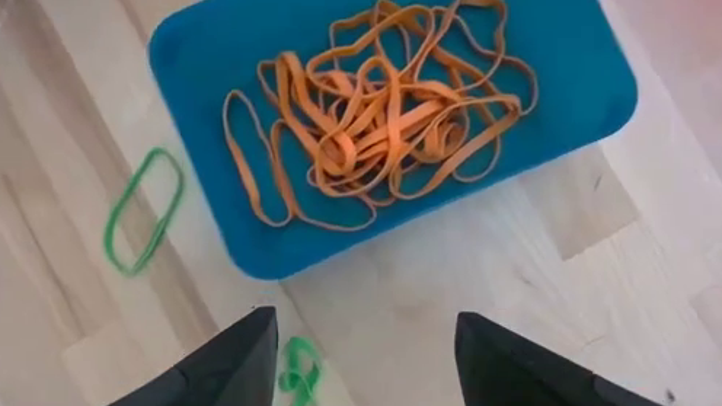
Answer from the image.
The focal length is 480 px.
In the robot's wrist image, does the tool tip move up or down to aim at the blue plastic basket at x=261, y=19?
up

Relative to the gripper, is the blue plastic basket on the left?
yes

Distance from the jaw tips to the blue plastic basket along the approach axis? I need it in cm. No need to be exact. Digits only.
16

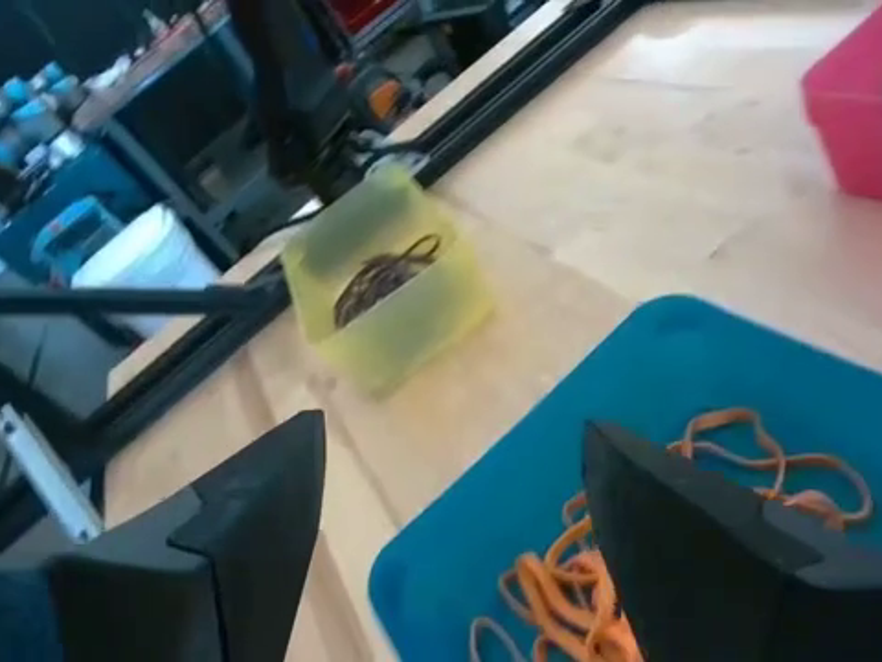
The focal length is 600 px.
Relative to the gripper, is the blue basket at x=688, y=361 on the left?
no

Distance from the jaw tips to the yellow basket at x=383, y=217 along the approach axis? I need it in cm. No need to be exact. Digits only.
44

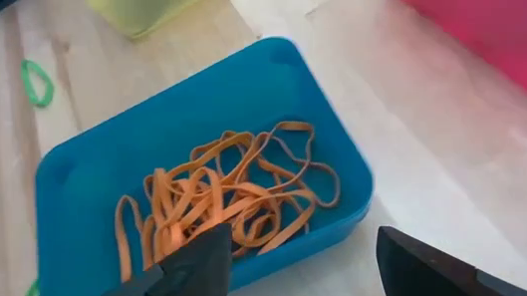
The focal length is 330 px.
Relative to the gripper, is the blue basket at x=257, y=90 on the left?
yes

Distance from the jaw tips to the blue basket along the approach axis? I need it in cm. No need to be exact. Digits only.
14

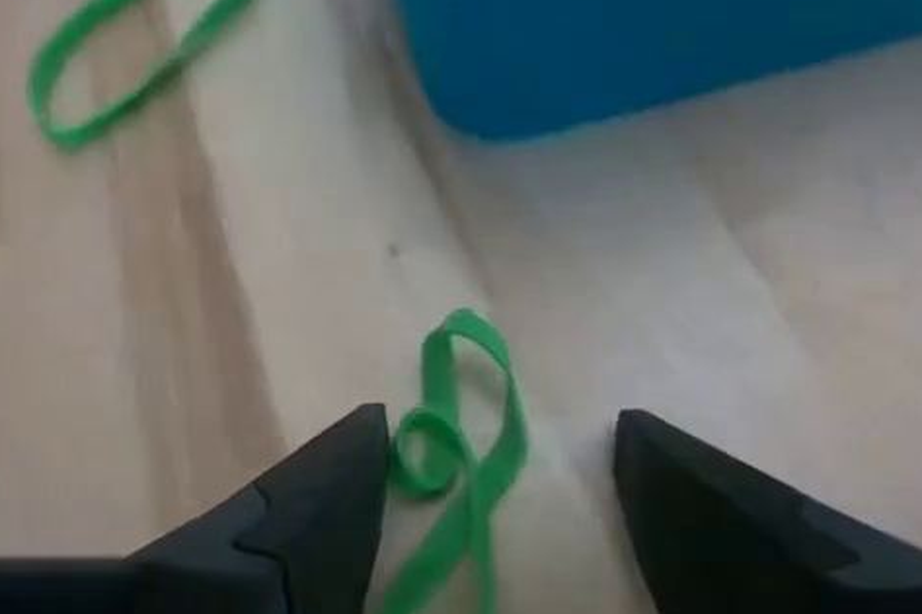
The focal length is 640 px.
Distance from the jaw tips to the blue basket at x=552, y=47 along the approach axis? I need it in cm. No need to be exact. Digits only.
2

